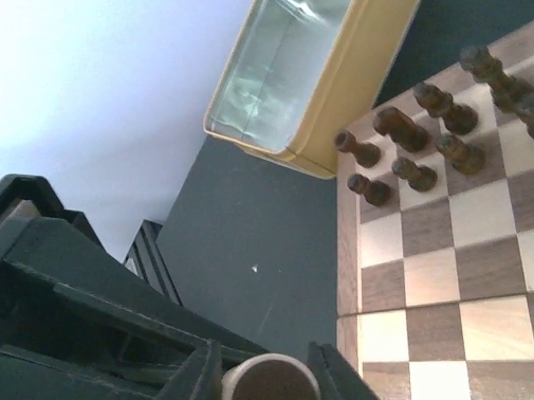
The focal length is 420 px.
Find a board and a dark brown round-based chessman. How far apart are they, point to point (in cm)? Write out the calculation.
Board: pixel (467, 276), depth ~ 20.5 cm
Dark brown round-based chessman: pixel (367, 152), depth ~ 27.2 cm
Difference in the image plane ~ 8.0 cm
Depth difference = 27.2 - 20.5 = 6.7 cm
Straight-line distance = sqrt(difference in the image plane**2 + depth difference**2) = sqrt(8.0**2 + 6.7**2) = 10.4 cm
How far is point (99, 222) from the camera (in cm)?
66.3
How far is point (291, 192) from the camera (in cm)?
38.6
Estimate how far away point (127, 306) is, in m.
0.109
